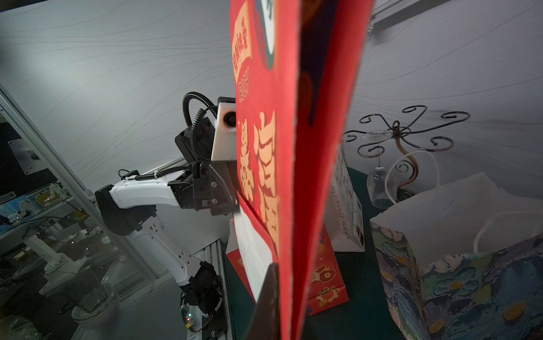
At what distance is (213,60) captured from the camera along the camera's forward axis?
0.728m

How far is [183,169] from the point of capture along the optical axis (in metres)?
0.398

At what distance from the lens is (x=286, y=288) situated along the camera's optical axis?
6.9cm

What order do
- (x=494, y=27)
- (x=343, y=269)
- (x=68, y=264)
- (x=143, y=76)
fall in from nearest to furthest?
(x=494, y=27) → (x=343, y=269) → (x=143, y=76) → (x=68, y=264)

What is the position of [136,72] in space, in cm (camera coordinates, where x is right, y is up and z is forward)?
(-48.6, 29.6, 65.3)

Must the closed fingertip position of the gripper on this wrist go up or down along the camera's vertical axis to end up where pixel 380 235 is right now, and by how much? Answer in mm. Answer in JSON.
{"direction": "down", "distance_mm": 58}

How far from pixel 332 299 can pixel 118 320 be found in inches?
30.15

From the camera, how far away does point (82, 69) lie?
602 mm

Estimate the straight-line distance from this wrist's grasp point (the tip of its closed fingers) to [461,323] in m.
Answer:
0.378

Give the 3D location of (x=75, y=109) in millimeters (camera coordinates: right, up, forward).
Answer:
(-658, 168, 616)

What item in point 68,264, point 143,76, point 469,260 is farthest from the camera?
point 68,264

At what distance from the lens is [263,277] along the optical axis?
0.142m

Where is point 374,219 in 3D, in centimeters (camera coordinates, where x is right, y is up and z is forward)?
(16.3, -8.5, 32.4)

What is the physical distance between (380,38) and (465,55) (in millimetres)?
225

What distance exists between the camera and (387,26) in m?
0.545

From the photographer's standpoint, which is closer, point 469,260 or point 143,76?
point 469,260

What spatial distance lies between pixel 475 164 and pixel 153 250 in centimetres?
86.5

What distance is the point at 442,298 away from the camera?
26.4cm

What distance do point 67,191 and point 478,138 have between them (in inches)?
48.85

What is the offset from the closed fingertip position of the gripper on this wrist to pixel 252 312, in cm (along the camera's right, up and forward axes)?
(-7.6, -34.1, 45.1)

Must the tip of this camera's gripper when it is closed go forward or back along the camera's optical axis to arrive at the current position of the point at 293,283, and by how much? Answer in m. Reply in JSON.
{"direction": "back", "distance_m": 0.027}

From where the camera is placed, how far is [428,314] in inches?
10.53

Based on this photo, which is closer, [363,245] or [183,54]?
[363,245]

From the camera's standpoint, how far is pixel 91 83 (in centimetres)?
61.7

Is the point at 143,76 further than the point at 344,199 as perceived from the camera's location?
Yes

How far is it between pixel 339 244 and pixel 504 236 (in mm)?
407

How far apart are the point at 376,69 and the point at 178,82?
698 mm
